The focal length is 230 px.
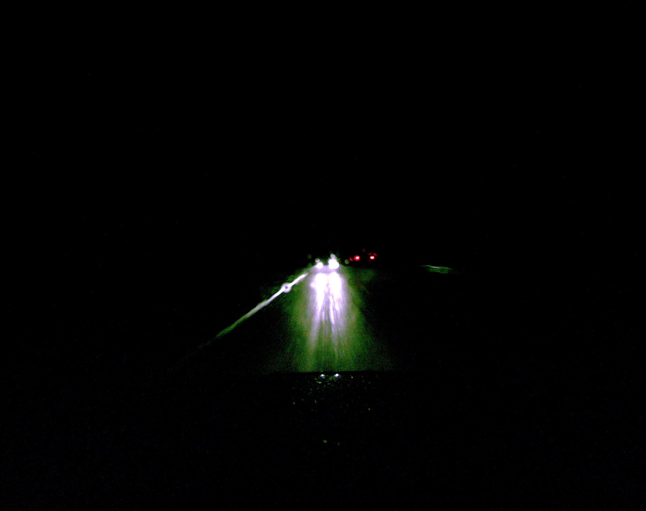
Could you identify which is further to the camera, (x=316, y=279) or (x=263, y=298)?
(x=316, y=279)

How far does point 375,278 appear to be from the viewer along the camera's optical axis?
15.9 metres

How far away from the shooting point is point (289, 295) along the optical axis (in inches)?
400

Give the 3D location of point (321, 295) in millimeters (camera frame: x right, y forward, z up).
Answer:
(-109, 9721, -1612)

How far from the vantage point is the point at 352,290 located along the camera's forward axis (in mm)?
10684

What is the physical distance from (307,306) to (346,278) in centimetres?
905

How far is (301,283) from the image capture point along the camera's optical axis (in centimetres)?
1442

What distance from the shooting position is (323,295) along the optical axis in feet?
32.4

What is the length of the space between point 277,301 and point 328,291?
2705mm

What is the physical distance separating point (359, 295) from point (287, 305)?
117 inches

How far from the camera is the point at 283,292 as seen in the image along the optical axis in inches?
431

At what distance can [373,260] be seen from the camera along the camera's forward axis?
2267 cm

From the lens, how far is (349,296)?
9289 millimetres

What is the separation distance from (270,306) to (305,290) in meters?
3.46

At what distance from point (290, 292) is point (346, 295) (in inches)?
119

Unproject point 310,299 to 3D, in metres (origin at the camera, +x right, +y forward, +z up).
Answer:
(-0.57, 9.08, -1.65)

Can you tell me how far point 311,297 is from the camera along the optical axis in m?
9.45

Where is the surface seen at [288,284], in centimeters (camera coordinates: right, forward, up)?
(-208, 1304, -153)

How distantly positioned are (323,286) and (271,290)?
3208 millimetres
